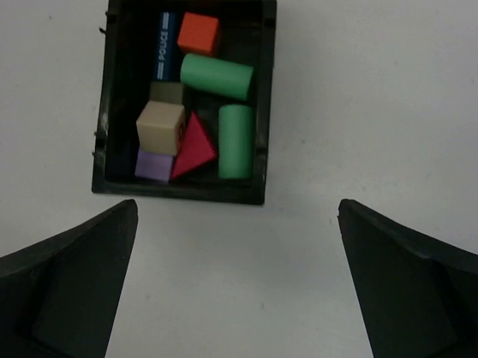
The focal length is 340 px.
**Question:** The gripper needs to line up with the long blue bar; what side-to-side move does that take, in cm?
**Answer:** Roughly 6.5cm left.

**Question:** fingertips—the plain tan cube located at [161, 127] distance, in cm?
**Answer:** 12.5cm in a straight line.

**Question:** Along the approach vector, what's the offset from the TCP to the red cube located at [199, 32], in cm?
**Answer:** 16.9cm in the pointing direction.

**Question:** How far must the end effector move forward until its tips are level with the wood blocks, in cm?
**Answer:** About 9.8cm along the axis.

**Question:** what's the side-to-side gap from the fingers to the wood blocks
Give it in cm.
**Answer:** Approximately 0.4cm left.

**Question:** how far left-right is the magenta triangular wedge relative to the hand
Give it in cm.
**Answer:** Maybe 4.1cm left.

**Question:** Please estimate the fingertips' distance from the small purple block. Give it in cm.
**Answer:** It's 14.0cm.

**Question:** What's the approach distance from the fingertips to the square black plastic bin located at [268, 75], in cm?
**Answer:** Something like 10.8cm.

